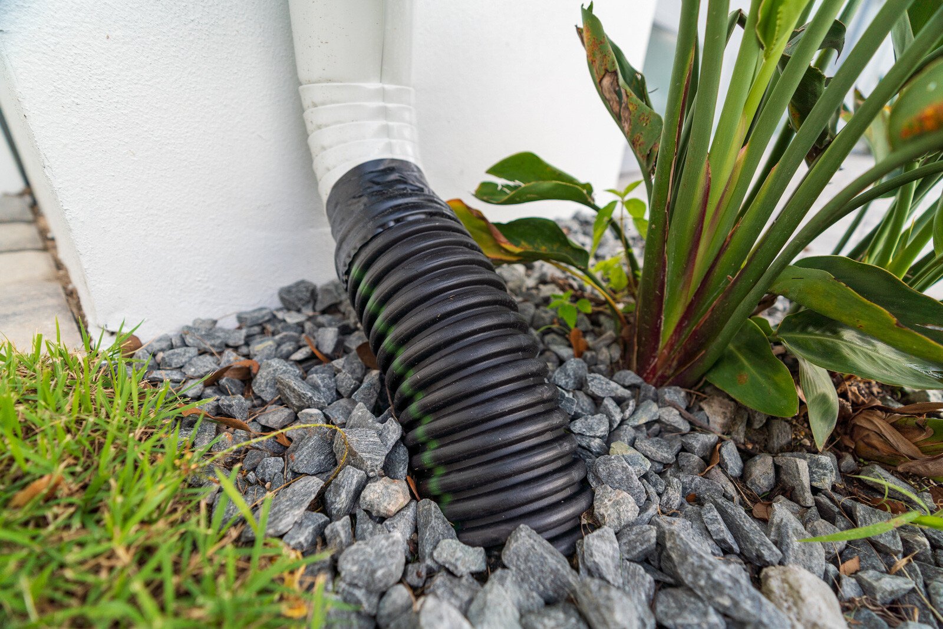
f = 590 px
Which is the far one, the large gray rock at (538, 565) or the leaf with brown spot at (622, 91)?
the leaf with brown spot
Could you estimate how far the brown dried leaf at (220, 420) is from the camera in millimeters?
527 mm
